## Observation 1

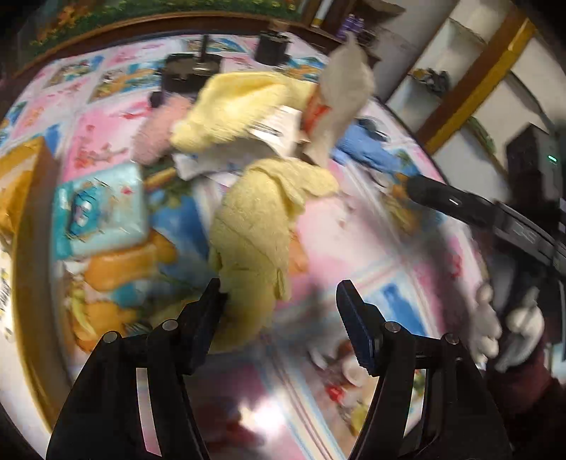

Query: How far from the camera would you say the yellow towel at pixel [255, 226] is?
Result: 9.9 cm
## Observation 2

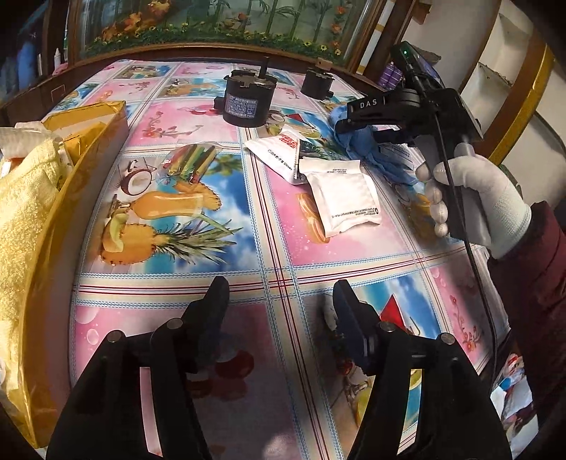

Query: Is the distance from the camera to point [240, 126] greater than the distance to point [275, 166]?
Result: yes
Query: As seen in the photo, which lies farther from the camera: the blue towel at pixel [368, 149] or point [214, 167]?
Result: the blue towel at pixel [368, 149]
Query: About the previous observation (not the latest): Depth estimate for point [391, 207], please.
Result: 21.6 cm
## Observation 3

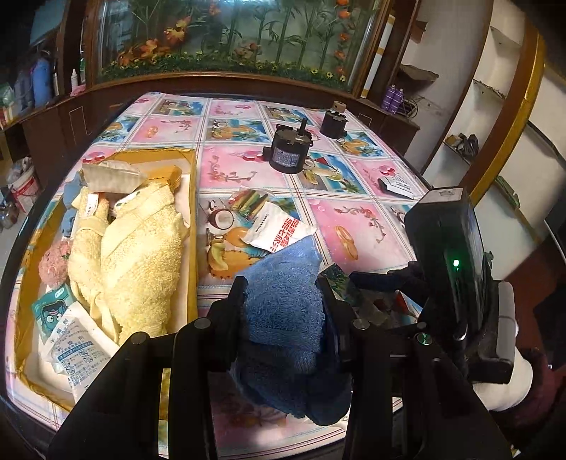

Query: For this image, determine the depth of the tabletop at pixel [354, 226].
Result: 29.1 cm
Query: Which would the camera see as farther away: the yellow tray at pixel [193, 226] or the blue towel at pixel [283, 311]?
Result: the yellow tray
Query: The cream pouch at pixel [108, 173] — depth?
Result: 15.2 cm
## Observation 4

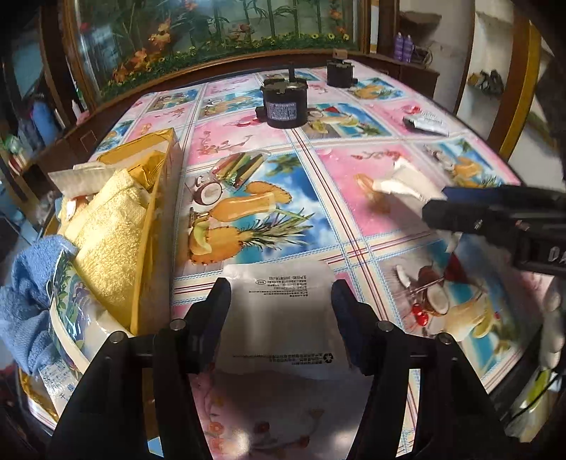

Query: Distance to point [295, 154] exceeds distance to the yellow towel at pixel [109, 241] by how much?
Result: 12.2 cm
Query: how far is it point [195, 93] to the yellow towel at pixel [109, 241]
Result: 49.6 cm
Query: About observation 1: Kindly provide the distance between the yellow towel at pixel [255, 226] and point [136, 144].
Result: 10.2 cm
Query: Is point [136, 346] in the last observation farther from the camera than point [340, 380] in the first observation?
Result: no
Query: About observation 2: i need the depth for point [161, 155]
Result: 17.8 cm
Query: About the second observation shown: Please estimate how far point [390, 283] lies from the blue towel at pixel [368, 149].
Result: 17.7 cm
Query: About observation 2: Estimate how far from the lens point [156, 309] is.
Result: 10.5 cm
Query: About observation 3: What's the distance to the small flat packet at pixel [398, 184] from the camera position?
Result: 36.4 cm
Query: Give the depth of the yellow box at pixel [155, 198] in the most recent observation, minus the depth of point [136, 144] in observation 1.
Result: 2.4 cm
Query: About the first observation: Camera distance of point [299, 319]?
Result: 13.4 cm
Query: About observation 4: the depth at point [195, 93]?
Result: 43.8 cm
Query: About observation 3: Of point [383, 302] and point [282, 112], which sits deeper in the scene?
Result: point [282, 112]
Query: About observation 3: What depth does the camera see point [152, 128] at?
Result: 36.0 cm
